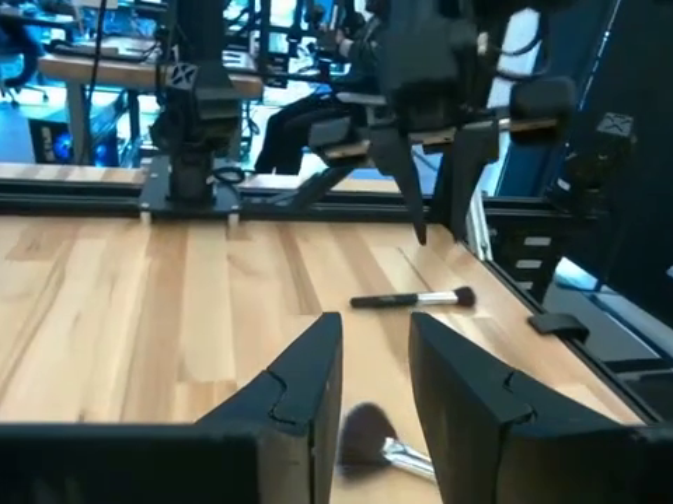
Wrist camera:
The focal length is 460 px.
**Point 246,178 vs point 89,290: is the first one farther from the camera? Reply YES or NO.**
YES.

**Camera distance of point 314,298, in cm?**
46.3

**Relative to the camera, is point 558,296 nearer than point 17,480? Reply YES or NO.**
NO.

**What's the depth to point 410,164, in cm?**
31.0

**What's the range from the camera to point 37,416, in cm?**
29.7

